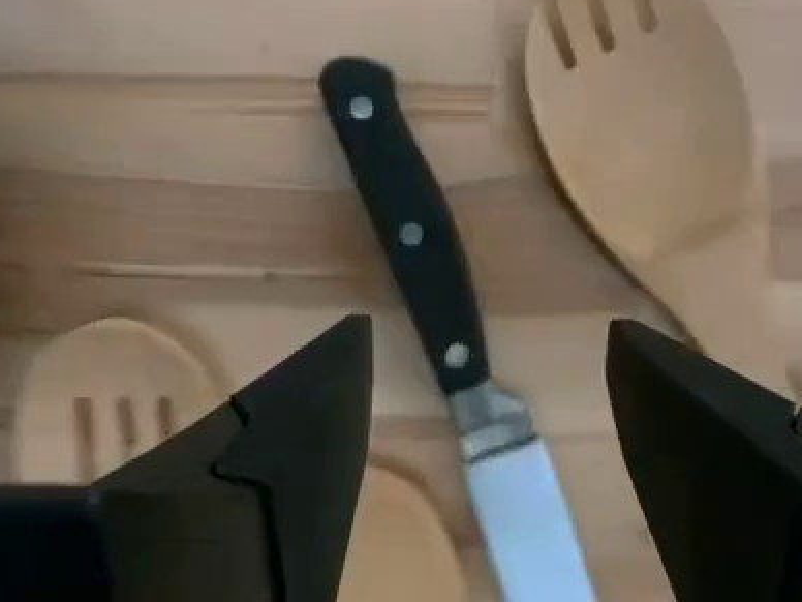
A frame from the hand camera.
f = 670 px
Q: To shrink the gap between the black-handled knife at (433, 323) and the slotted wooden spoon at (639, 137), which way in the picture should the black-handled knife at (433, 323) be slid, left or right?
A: Right.
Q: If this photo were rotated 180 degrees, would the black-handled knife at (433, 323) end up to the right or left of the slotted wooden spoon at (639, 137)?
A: Right.
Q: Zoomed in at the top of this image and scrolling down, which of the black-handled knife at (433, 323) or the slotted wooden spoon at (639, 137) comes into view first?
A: The slotted wooden spoon.
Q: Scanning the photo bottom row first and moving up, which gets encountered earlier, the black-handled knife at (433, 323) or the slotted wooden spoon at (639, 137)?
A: The black-handled knife.
